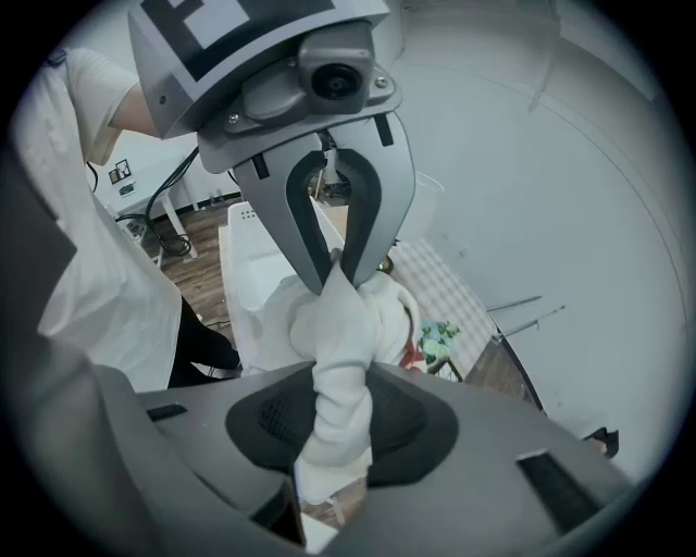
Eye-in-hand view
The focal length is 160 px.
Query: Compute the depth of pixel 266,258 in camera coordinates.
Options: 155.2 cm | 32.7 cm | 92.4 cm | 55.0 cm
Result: 55.0 cm
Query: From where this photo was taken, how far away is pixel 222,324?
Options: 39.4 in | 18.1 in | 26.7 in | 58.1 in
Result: 39.4 in
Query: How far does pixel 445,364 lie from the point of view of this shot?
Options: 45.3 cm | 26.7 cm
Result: 45.3 cm
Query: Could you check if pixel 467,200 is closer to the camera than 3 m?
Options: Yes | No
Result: Yes
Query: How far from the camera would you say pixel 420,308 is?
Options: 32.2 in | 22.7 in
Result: 22.7 in
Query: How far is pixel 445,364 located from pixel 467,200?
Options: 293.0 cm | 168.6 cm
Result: 168.6 cm
